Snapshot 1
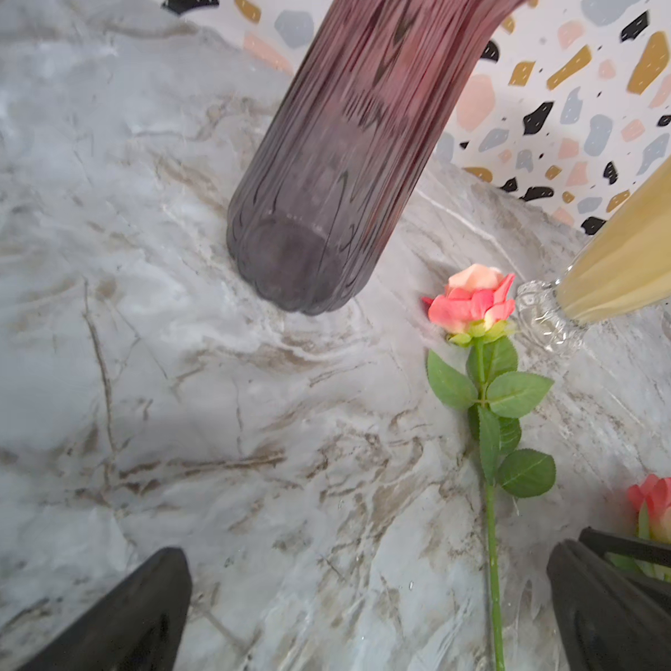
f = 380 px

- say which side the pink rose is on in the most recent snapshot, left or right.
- Right
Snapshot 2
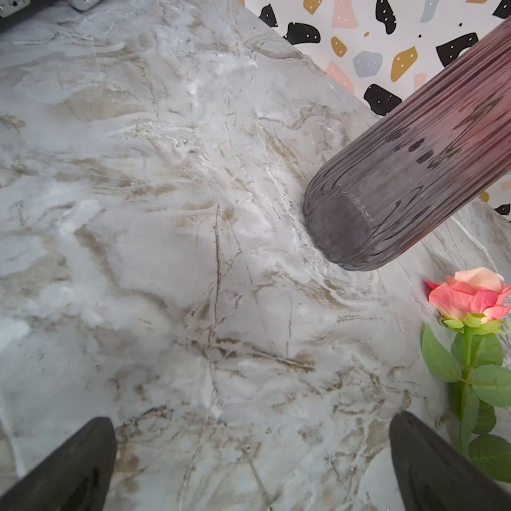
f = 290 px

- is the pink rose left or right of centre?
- Right
